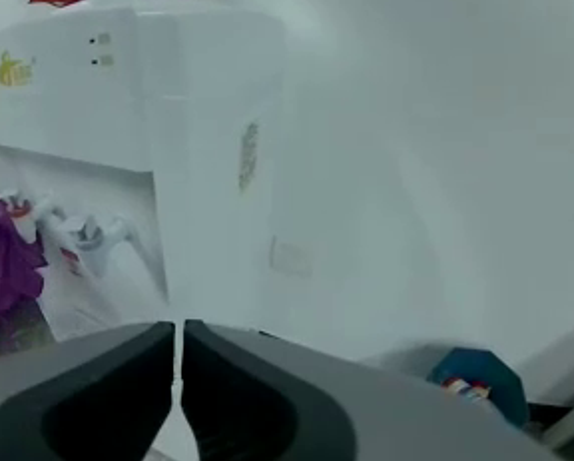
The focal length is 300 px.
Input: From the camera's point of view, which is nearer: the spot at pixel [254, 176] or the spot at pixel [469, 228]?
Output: The spot at pixel [254, 176]
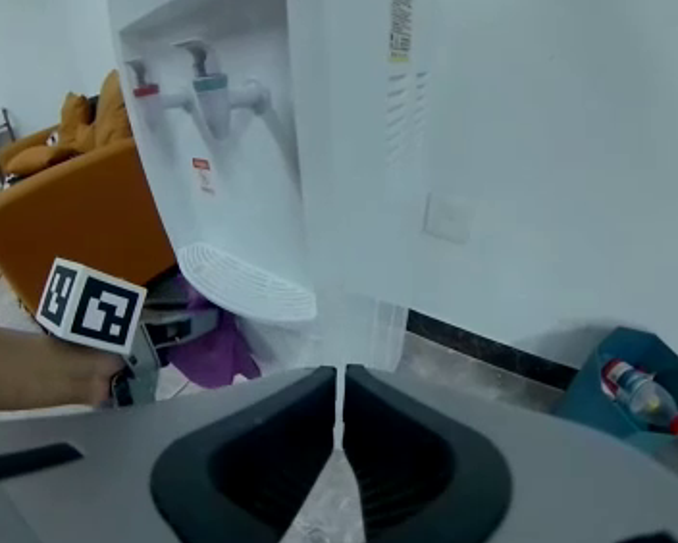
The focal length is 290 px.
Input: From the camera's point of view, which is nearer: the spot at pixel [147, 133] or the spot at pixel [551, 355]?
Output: The spot at pixel [147, 133]
